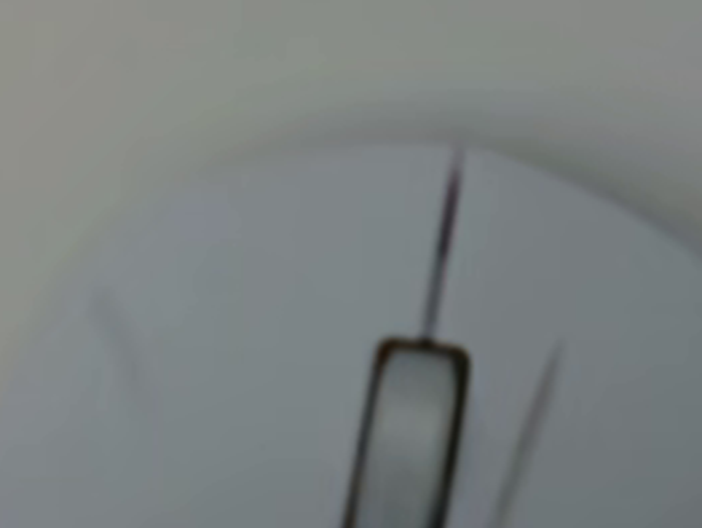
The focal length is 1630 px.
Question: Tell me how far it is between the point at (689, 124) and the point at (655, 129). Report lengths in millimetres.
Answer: 3 mm

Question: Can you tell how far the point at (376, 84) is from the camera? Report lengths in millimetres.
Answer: 143 mm

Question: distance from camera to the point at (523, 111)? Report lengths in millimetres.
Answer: 142 mm

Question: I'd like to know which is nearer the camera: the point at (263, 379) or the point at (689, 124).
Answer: The point at (263, 379)

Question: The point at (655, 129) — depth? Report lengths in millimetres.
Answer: 142 mm

